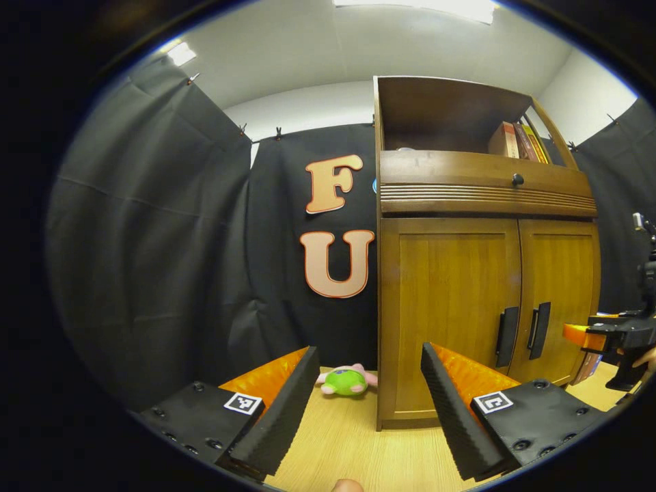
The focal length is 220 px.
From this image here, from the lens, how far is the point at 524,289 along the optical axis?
0.280 m

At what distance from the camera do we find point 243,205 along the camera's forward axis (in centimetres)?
97.4

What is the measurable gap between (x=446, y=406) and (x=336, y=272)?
857 millimetres

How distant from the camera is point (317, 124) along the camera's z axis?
1114 millimetres

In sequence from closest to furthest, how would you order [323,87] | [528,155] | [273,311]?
[528,155]
[273,311]
[323,87]

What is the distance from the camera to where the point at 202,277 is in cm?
67.8

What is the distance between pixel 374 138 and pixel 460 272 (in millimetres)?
943

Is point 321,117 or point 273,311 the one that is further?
point 321,117

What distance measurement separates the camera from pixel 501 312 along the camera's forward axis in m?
0.297

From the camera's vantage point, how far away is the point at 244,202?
0.987 m

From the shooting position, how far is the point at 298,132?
43.54 inches

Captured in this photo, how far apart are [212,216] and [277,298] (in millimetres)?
495

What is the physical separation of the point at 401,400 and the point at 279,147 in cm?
133.1

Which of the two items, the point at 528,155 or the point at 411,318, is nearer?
the point at 411,318

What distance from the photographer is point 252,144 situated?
1110 mm

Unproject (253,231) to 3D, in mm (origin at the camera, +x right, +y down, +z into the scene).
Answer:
(-347, -73, 978)

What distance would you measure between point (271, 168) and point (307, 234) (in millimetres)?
467

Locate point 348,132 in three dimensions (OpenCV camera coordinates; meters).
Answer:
(0.081, -0.693, 1.028)

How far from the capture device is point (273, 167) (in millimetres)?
1074

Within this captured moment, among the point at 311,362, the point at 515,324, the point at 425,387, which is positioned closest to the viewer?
the point at 311,362

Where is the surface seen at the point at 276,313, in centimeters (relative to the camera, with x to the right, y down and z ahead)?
(-24.8, 34.7, 95.1)

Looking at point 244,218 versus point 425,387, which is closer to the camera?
point 425,387

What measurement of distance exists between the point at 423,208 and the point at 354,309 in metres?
0.665
